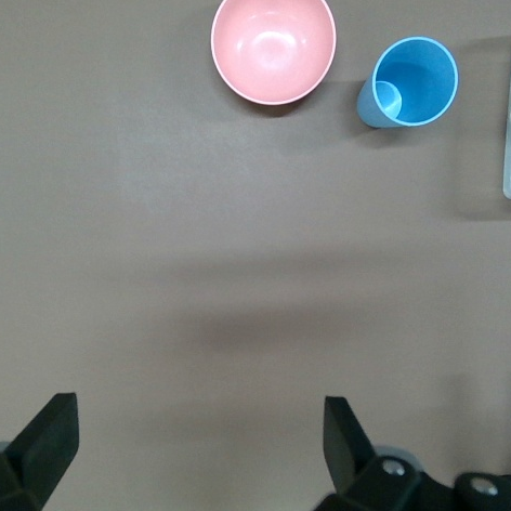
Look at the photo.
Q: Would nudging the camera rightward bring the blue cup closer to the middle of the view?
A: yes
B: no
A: A: yes
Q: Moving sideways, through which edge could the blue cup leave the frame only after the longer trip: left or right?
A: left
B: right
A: A: left
